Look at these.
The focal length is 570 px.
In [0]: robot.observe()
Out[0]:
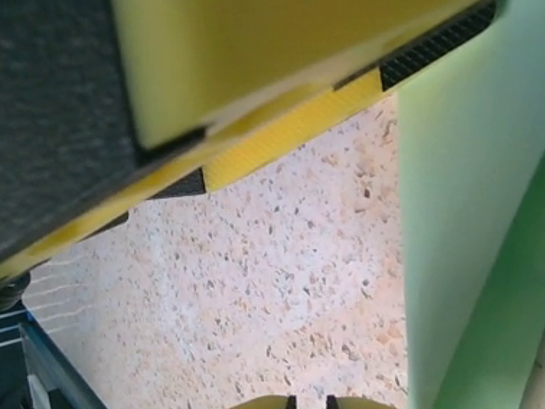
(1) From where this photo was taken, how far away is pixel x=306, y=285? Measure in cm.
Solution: 15.8 centimeters
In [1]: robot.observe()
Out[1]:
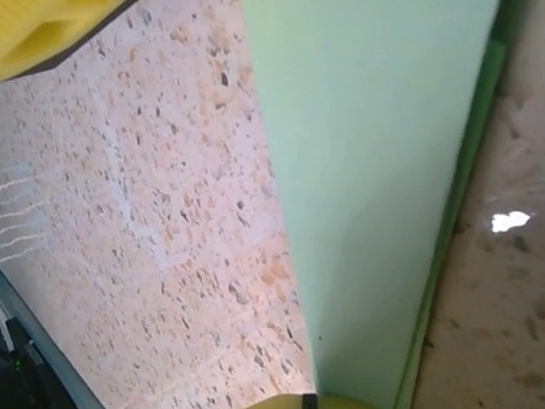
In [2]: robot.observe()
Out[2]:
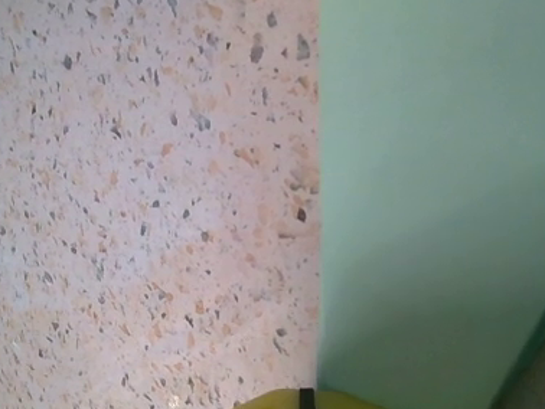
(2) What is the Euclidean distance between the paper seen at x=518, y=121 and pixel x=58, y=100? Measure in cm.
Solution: 11.5 centimeters
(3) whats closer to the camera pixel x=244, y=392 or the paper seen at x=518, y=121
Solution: the paper seen at x=518, y=121
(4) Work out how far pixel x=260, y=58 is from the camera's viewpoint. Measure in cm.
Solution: 9.2 centimeters
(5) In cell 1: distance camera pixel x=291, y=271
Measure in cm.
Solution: 9.3 centimeters
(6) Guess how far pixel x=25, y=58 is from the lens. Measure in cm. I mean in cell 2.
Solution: 15.0 centimeters
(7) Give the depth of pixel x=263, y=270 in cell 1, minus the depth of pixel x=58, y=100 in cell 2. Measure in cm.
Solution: -3.9 centimeters
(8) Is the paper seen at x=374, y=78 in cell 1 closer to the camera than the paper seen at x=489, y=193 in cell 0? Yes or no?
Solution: yes
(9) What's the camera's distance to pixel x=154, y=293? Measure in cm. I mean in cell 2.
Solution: 12.4 centimeters
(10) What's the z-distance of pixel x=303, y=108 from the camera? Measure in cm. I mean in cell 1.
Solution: 7.6 centimeters
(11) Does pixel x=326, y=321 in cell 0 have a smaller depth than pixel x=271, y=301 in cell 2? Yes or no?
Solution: no
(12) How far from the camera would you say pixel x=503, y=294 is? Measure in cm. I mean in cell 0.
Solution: 10.0 centimeters
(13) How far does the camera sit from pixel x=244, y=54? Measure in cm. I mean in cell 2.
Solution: 9.4 centimeters
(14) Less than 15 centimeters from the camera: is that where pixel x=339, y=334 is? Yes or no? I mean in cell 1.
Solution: yes
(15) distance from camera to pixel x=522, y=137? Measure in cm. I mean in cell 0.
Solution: 9.2 centimeters
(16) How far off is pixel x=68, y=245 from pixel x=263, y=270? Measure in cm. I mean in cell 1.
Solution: 15.7 centimeters
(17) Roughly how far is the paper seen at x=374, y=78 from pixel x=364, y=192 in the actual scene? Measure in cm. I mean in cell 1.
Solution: 1.5 centimeters
